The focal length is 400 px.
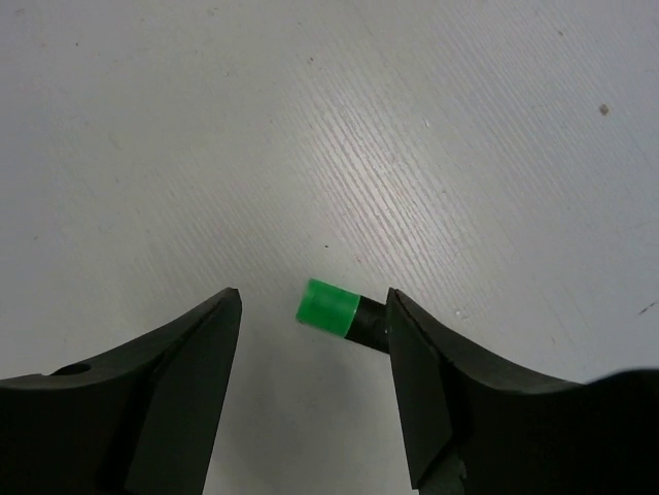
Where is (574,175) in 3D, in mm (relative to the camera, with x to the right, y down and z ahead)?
(153, -49, 250)

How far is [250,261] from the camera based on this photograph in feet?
0.82

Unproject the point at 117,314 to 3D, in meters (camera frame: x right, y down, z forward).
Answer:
(-0.133, 0.038, 0.252)

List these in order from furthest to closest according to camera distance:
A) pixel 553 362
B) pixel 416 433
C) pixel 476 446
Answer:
pixel 553 362, pixel 416 433, pixel 476 446

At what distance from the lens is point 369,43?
0.25 m

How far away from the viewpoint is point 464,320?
25.0 cm

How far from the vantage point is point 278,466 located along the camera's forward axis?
0.25 meters

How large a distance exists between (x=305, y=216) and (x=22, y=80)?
201 millimetres

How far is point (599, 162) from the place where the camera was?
0.25 meters

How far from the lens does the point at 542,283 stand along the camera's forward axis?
250 millimetres

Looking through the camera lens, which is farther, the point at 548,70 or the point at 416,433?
the point at 548,70

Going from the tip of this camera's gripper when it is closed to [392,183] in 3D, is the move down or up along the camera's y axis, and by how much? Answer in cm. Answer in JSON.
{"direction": "up", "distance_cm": 6.0}

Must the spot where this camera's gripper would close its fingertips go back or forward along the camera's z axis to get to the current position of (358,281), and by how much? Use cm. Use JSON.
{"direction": "forward", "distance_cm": 10.1}

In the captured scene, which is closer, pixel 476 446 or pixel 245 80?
pixel 476 446

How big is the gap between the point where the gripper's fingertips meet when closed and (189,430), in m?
0.06

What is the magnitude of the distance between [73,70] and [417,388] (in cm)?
28.3

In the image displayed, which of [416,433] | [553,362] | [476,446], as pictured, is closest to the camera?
[476,446]

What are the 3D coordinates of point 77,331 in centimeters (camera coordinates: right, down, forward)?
(-15.9, 4.9, 25.2)

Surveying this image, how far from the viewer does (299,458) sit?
9.84 inches

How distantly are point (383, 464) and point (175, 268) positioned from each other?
0.585ft

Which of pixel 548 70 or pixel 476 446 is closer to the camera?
pixel 476 446

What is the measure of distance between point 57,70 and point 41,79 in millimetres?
11

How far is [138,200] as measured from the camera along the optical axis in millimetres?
253

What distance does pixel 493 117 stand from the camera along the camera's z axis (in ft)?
0.82

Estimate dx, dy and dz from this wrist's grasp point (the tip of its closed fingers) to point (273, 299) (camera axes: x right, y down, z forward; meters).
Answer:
(-0.029, 0.012, 0.102)

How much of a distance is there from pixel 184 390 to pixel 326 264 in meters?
0.16

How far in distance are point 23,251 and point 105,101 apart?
0.11 metres
